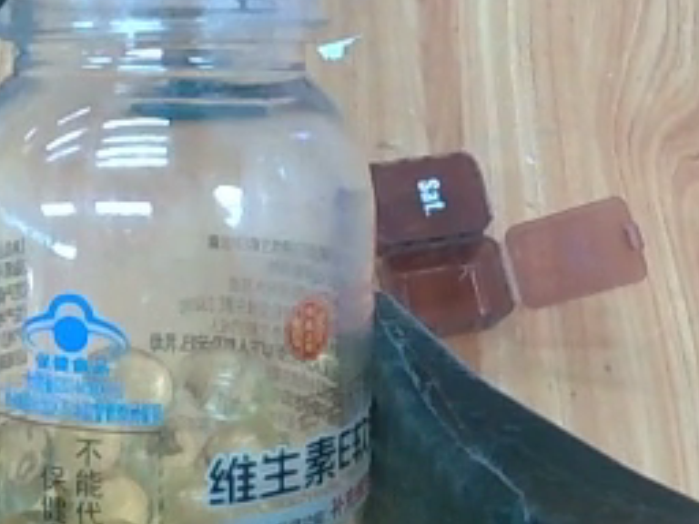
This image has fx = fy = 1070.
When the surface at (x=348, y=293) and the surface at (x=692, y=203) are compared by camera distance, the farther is the surface at (x=692, y=203).
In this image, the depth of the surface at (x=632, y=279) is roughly 33.4 cm.
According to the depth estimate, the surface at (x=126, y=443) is 10.4 cm from the camera.
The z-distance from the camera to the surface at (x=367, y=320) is 12.0 cm.
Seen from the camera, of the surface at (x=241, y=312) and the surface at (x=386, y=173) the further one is the surface at (x=386, y=173).
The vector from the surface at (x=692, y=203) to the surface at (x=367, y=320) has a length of 29.5 cm.
